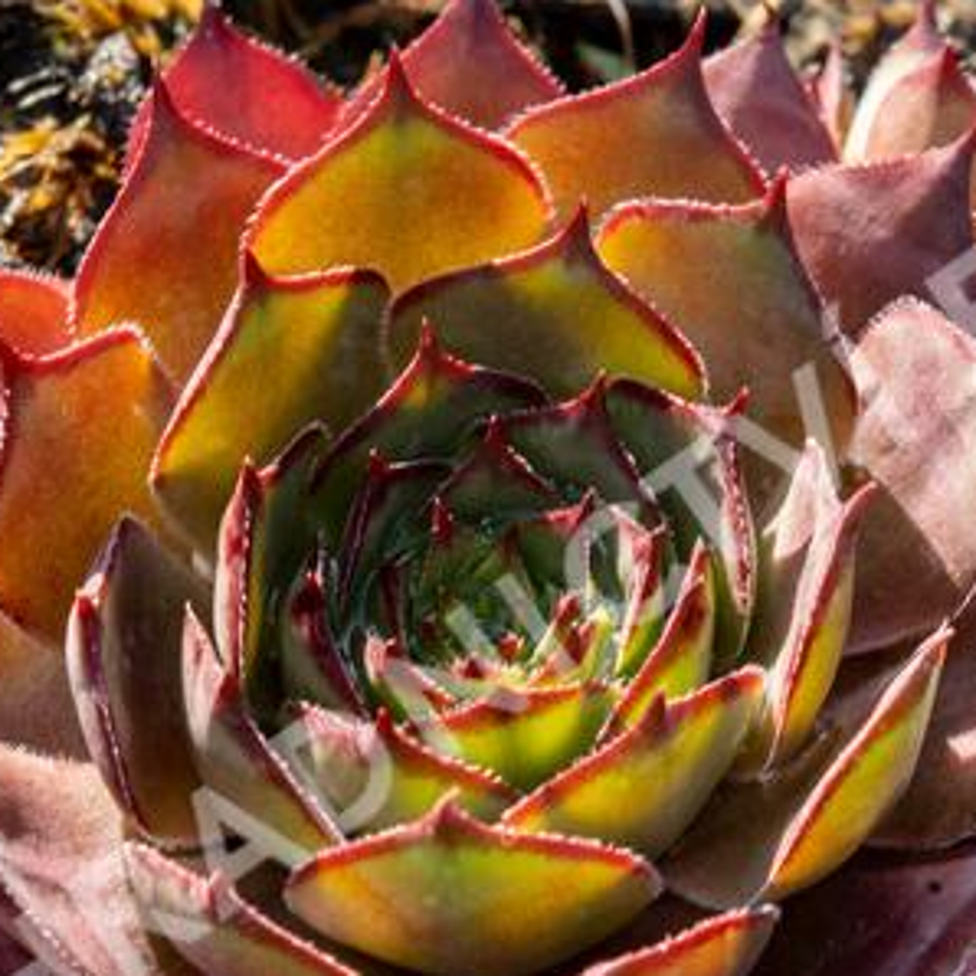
Roughly how far is the succulent rosette near <506, 673> from the fleshy leaf near <469, 895> in the actual scene? -> 19 mm
From the camera's point of view, is the fleshy leaf near <469, 895> more than 300 mm away? -> no
How far off is the succulent rosette near <506, 673> from whoever took this picture? -> 210 mm
How far into the scene is the spot at <122, 460>, counting from the camera? -> 216 mm
